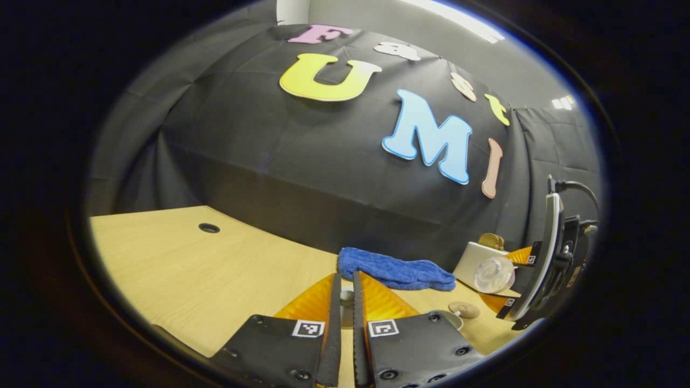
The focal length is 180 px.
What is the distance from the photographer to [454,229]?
1.803 ft

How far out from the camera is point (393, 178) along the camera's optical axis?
52.0 centimetres

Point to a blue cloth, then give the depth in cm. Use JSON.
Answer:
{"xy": [393, 272], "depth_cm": 38.3}

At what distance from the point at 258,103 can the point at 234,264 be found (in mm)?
556

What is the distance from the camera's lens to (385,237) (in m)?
0.523

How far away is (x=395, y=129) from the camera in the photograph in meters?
0.520

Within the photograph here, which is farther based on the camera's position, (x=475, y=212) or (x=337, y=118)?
(x=475, y=212)

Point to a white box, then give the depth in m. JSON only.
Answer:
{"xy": [477, 258], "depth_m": 0.426}

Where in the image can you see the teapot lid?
(346,302)

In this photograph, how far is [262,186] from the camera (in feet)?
1.559

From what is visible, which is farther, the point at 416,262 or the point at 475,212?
the point at 475,212

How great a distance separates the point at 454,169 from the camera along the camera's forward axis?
1.781 feet

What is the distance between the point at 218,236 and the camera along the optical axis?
317 millimetres

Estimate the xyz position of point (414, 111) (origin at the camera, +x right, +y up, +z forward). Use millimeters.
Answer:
(259, 367, 529)

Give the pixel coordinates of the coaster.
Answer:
(464,309)

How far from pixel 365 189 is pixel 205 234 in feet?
1.496

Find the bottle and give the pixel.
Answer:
(494,275)

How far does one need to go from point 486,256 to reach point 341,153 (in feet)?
1.994

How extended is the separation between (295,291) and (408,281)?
0.276m

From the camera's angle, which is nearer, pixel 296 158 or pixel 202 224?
pixel 202 224

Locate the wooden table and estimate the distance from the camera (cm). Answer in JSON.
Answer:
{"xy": [215, 269], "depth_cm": 19.9}

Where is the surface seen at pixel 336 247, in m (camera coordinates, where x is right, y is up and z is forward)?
(-0.025, -0.172, 0.511)

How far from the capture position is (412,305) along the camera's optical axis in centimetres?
27.6
